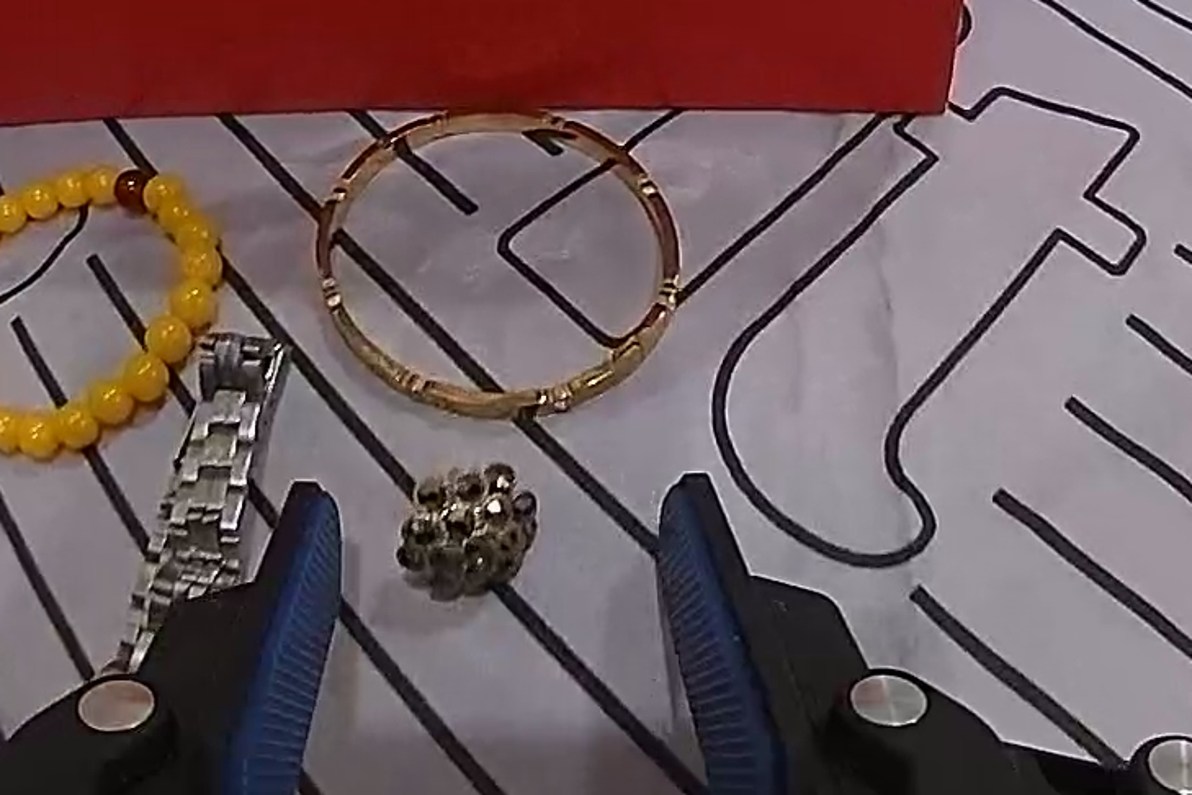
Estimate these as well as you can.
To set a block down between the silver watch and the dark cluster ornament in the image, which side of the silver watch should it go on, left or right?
Right
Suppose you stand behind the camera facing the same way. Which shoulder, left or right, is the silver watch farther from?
Right
